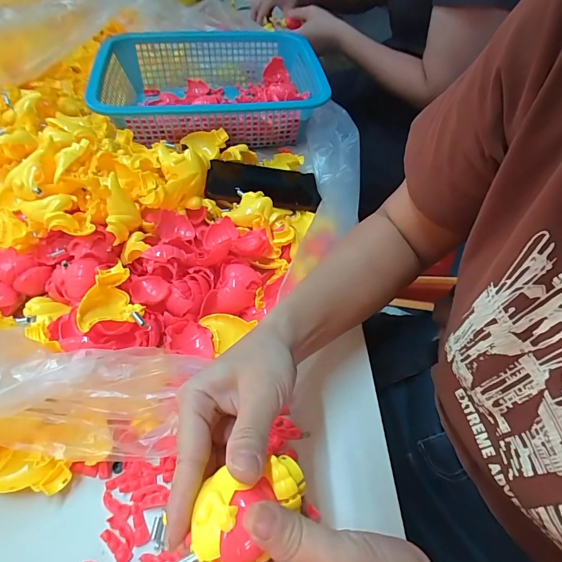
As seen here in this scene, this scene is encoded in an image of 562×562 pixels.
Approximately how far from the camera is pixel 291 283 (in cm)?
38.7

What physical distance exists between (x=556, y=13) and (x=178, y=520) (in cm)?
32.7

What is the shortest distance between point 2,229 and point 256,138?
36.5 centimetres

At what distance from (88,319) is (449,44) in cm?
69.1

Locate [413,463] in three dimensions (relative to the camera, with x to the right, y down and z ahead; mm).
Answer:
(132, 182, 368)

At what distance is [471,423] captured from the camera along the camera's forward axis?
0.298 meters

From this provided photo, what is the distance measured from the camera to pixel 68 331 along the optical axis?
0.367 meters

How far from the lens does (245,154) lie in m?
0.529

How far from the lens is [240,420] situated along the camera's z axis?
0.211 metres

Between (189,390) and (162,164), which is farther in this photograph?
(162,164)

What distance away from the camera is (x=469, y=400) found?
0.298 m

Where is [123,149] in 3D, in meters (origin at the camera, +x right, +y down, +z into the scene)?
(-0.213, -0.177, 0.498)

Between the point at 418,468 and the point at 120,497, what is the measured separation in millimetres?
277

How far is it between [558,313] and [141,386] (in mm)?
319

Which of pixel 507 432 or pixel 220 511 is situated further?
pixel 507 432

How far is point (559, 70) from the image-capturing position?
192mm

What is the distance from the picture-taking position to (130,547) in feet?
0.963

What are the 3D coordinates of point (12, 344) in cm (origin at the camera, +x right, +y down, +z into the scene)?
(-23.2, 5.5, 31.9)

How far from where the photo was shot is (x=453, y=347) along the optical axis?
0.984 ft

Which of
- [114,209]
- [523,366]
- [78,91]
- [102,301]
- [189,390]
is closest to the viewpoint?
[189,390]

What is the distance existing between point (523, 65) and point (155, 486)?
0.400 metres

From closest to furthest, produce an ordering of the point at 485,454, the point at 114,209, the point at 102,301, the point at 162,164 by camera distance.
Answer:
the point at 485,454
the point at 102,301
the point at 114,209
the point at 162,164

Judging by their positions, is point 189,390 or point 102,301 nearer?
point 189,390
